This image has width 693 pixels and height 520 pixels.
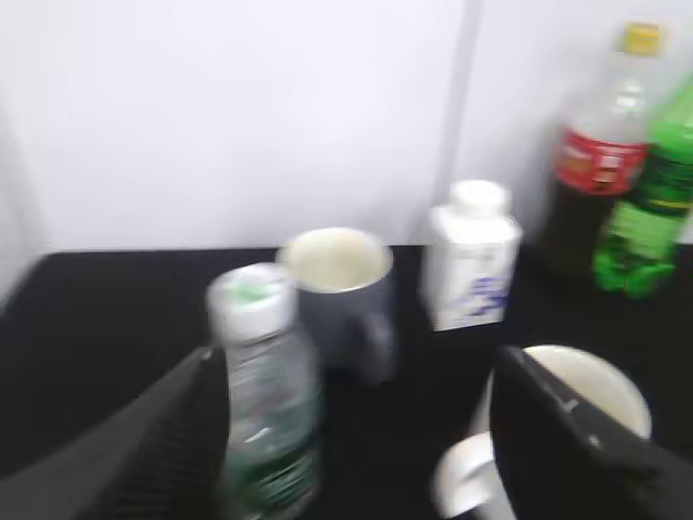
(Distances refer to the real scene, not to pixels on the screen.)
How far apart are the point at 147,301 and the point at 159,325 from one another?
3.5cm

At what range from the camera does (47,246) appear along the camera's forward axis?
21.05 inches

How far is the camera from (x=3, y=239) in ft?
1.676

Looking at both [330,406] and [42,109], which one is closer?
[330,406]

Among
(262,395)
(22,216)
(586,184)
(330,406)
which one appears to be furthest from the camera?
(22,216)

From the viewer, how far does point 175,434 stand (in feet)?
0.273

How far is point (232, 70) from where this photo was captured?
1.486 ft

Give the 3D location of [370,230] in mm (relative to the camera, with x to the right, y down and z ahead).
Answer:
(25, -12, 547)

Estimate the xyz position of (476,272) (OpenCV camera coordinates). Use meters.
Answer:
(0.104, 0.024, 0.424)

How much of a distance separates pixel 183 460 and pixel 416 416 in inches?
12.50

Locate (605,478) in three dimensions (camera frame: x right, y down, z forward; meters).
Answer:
(0.035, 0.031, 0.072)

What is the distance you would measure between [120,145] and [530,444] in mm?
475

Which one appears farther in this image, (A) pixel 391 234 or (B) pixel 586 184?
(A) pixel 391 234

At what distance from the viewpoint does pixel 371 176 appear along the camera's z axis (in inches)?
20.22

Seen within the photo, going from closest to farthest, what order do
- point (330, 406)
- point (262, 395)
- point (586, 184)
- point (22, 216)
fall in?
point (262, 395) → point (330, 406) → point (586, 184) → point (22, 216)

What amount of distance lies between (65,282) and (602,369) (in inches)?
17.63

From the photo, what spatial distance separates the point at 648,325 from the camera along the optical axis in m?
0.464

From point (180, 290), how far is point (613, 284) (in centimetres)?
39.8

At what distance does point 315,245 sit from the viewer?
428 millimetres

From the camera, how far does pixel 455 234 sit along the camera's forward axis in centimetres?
41.5

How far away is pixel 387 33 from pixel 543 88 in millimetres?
148

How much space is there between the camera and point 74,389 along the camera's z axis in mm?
394
